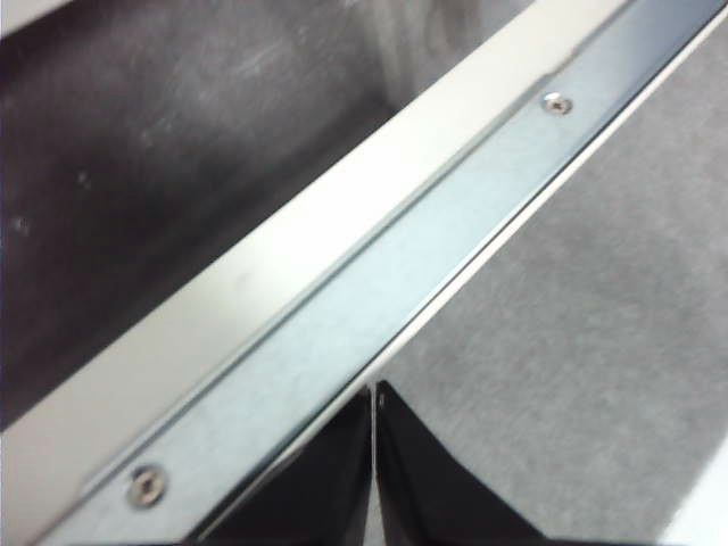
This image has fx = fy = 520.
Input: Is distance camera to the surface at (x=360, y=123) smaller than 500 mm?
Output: yes
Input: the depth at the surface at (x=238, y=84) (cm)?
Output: 22.9
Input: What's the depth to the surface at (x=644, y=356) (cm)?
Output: 22.2
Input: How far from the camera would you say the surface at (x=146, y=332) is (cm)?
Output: 10.3
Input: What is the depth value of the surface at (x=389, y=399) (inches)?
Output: 4.2
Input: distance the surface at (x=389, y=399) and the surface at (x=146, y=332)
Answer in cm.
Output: 5.1
